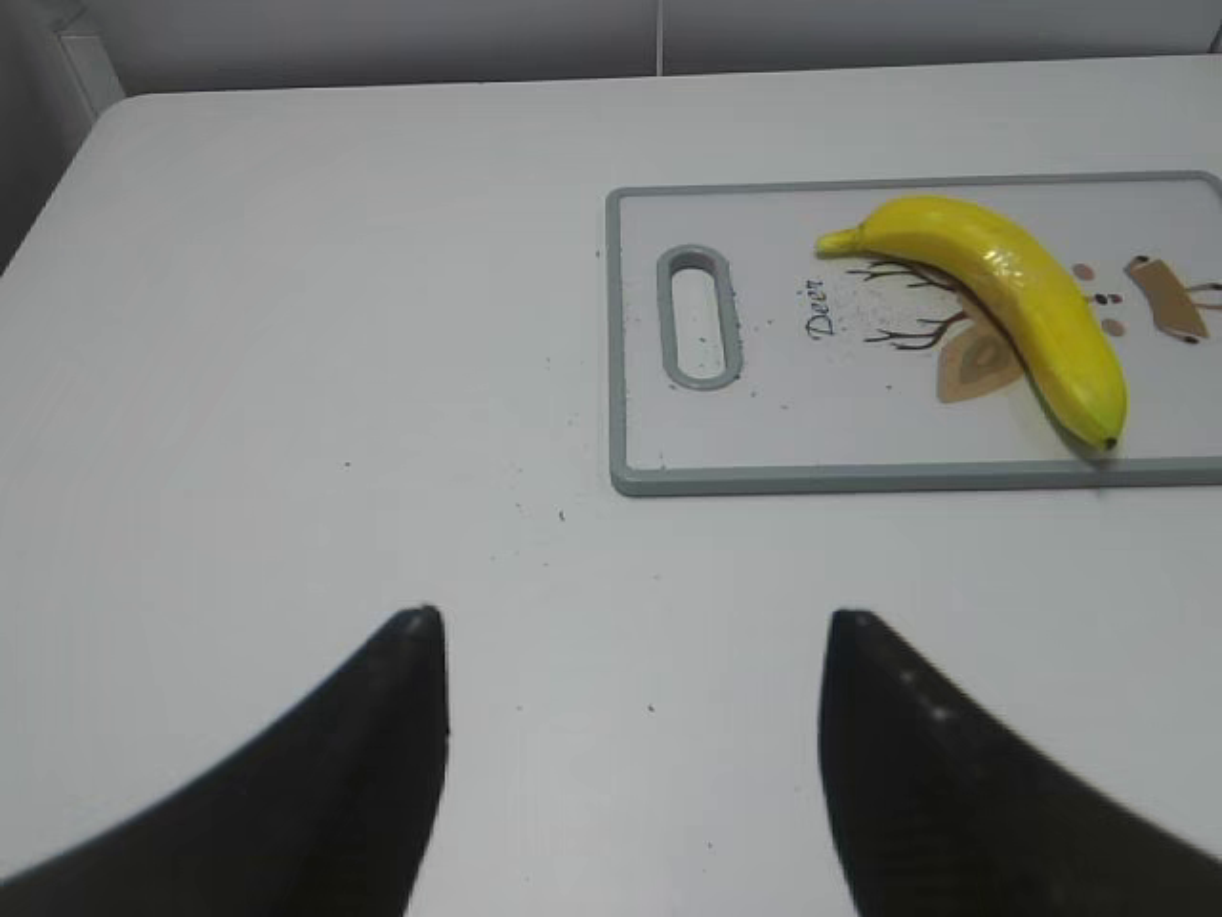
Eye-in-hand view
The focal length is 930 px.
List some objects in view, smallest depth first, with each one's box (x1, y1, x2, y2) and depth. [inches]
yellow banana: [815, 197, 1127, 449]; 17.4 in
gray cutting board: [607, 172, 1222, 495]; 17.8 in

